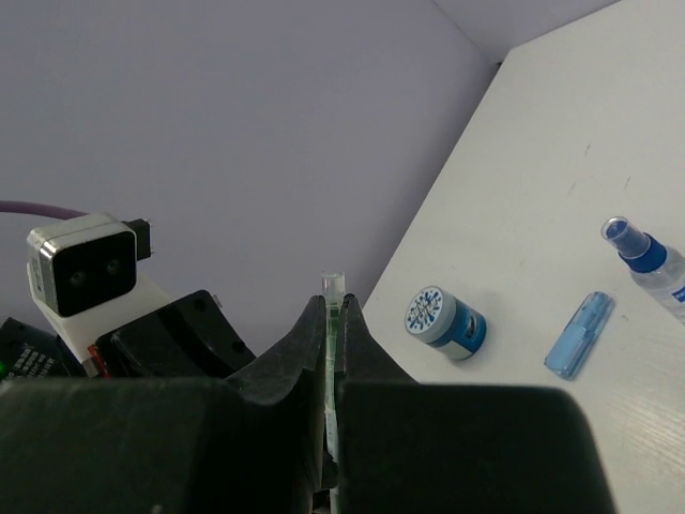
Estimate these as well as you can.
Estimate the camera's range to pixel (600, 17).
61.0 cm
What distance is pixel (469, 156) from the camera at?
71.2 cm
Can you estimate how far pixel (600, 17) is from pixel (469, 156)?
26.7 cm
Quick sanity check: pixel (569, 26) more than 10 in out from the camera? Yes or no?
yes
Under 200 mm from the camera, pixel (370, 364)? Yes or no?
yes
